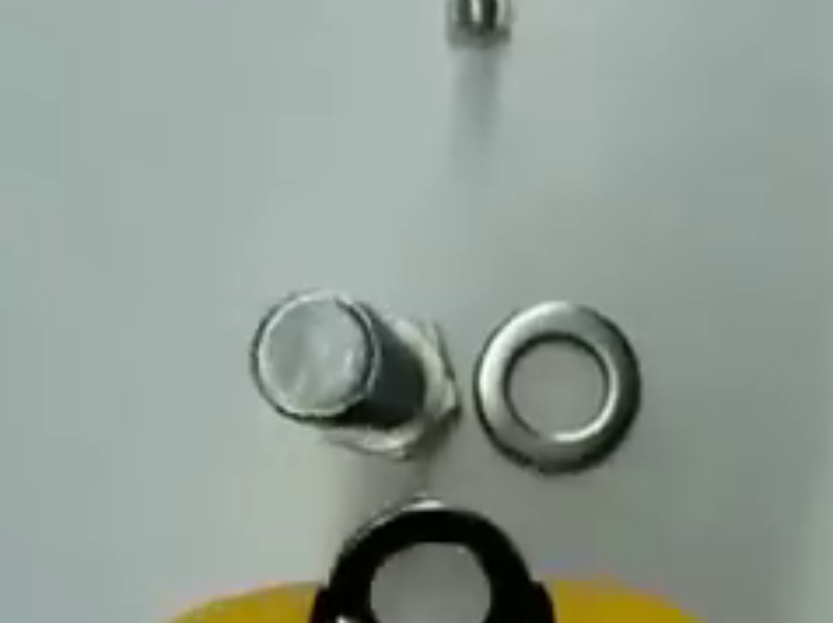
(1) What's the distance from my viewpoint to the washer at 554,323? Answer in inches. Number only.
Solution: 6.6
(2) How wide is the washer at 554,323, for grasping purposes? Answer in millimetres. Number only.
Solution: 37
